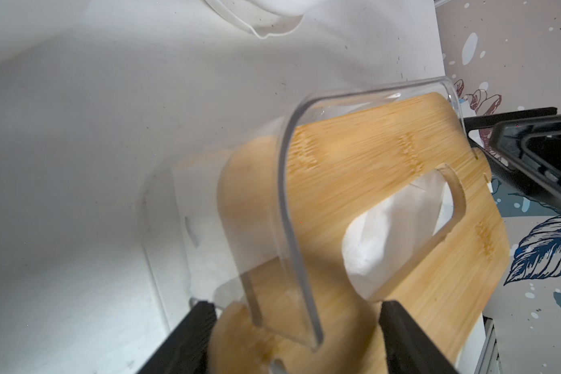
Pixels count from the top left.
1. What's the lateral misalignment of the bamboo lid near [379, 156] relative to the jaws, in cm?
3.5 cm to the right
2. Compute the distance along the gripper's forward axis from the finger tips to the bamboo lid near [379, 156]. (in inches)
1.8 in
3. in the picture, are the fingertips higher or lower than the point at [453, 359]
higher
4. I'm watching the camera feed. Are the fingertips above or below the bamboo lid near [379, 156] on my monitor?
below
